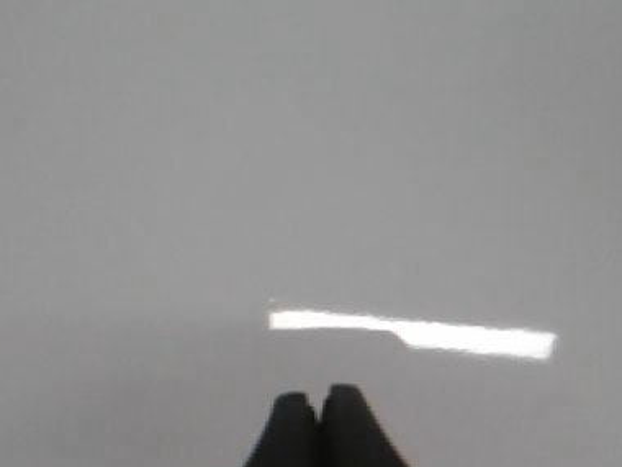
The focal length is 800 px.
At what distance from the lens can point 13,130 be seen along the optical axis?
0.656 feet

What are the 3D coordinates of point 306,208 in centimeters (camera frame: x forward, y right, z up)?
(19.7, -0.1, 0.6)

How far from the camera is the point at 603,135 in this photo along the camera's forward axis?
7.86 inches

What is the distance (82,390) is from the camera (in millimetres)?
190

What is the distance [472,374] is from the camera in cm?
19.2

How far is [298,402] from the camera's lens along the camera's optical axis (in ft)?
0.360

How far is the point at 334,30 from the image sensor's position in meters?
0.204

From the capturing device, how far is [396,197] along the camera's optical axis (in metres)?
0.198

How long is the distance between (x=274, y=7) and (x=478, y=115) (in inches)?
2.32

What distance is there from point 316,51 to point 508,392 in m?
0.096

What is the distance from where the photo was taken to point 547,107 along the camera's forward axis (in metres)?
0.201

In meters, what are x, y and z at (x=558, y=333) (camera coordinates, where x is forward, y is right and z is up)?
(0.193, 0.060, -0.024)

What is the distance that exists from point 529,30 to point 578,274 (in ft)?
0.206

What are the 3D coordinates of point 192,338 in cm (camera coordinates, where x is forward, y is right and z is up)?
(19.3, -2.8, -2.5)

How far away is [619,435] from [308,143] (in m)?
0.102

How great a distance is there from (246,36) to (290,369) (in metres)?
0.084

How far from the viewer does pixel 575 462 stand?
189mm

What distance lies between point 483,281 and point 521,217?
1.8 centimetres
